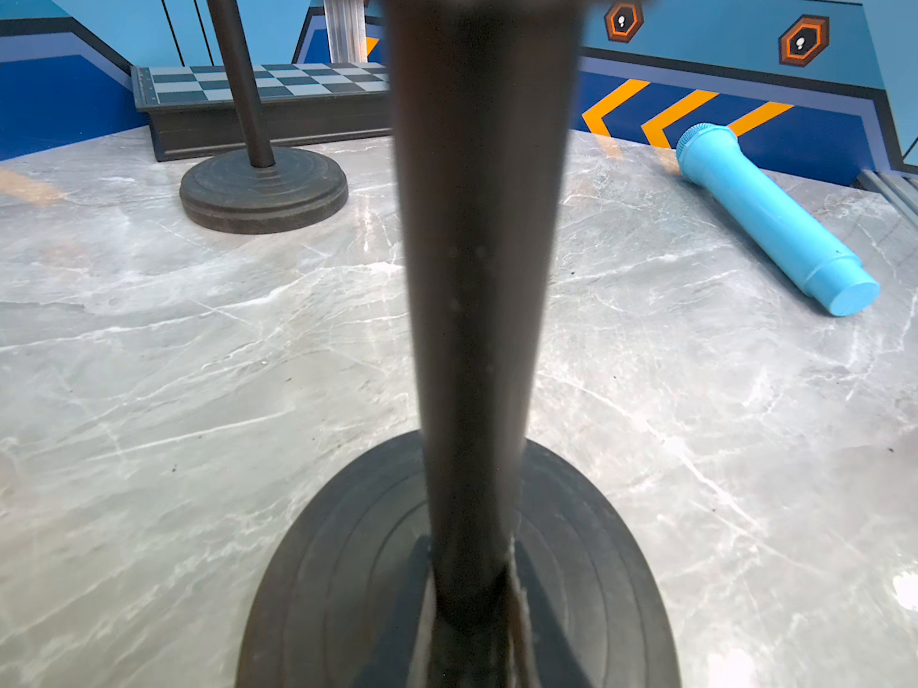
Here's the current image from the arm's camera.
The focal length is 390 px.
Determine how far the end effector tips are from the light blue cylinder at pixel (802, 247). 286 millimetres.
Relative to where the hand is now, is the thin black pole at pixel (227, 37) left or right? Left.
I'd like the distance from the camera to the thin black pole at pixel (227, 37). 239 millimetres.
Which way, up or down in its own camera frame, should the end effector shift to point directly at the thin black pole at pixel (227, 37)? Up.
